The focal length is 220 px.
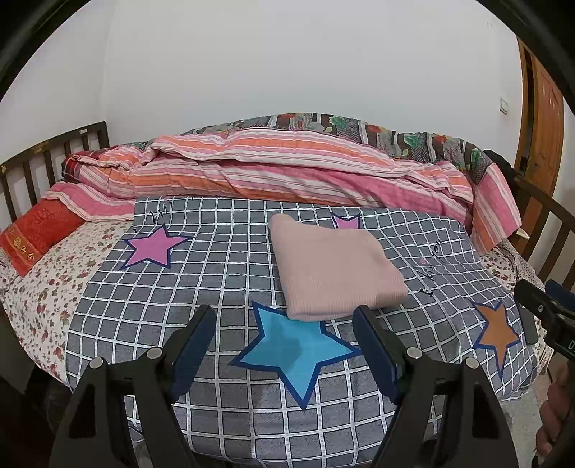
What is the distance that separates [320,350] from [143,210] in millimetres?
557

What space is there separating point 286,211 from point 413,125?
0.61 m

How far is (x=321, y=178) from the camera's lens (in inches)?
22.21

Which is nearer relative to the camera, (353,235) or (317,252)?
(317,252)

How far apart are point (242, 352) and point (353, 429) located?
0.591ft

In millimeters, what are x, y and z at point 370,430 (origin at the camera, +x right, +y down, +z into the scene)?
(110, 230, 198)

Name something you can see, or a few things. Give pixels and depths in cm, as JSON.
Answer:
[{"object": "blue star", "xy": [293, 351], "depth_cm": 26.9}, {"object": "grey checked sheet", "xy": [216, 288], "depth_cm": 35.3}, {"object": "pink knit garment", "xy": [336, 266], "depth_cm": 35.4}]

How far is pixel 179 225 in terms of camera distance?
51.6cm

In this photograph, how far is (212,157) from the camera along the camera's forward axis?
0.54m

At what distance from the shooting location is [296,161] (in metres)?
0.55

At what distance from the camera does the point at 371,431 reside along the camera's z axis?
0.20 metres

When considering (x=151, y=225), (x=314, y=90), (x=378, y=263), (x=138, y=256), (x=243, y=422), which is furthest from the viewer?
(x=314, y=90)

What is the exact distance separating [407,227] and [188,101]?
919 millimetres

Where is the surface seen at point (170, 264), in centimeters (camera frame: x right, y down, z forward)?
(-22.3, 2.8, 39.3)

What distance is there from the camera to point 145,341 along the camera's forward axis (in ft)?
0.83

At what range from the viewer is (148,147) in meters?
0.57

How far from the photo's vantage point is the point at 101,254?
39.6 centimetres

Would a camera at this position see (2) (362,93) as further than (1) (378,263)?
Yes
